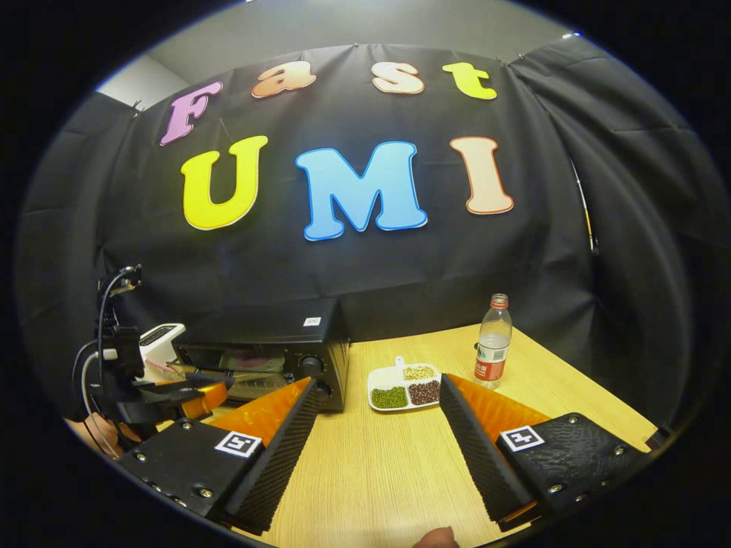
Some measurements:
camera-to-spot at pixel [382, 274] distance (centimeters) = 72.4
the spot at pixel [356, 139] / the spot at pixel [475, 310] distance (centimeters) = 74.6
distance between the spot at pixel [402, 167] and the spot at pixel [202, 258] (centimeters) = 73.3
the spot at pixel [356, 139] distance from viewpoint (centimeters) = 66.6
the spot at pixel [317, 175] depth from viewpoint (centimeters) = 65.7
the spot at pixel [352, 347] / the spot at pixel [317, 175] distance (centimeters) = 58.2
camera range to the spot at pixel [202, 258] (centimeters) = 69.8
